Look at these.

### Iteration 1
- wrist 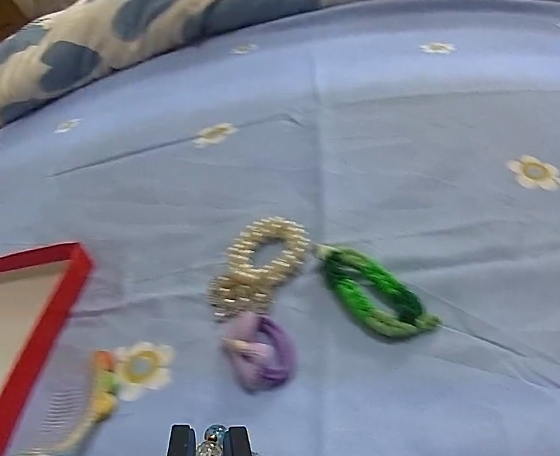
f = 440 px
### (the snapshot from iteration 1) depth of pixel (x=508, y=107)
The depth is 41cm.

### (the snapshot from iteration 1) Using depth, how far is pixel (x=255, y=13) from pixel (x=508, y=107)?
54cm or so.


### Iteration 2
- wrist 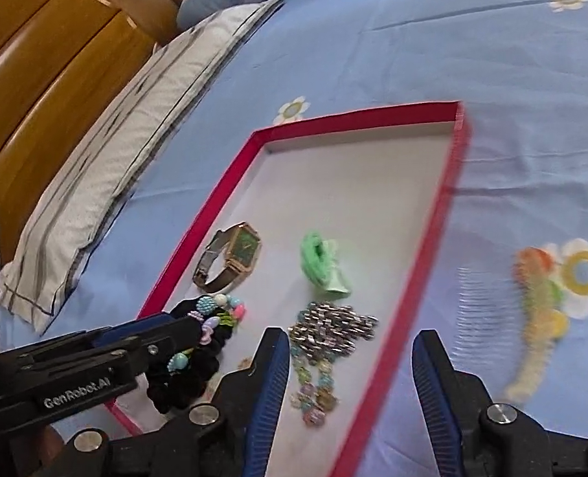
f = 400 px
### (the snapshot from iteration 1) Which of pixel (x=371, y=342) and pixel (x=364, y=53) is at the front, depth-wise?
Pixel (x=371, y=342) is closest.

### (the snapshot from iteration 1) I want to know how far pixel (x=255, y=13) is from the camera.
The depth is 78cm.

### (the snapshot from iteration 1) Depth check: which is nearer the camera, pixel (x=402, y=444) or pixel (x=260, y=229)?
The nearer one is pixel (x=402, y=444).

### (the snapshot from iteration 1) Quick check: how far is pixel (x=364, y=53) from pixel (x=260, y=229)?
Straight line: 39cm.

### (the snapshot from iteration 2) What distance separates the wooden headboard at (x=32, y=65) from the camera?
It's about 77cm away.

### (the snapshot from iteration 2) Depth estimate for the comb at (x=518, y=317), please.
The depth is 17cm.

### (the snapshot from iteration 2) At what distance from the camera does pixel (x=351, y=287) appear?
24cm or so.

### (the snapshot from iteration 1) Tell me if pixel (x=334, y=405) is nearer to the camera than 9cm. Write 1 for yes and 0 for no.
0

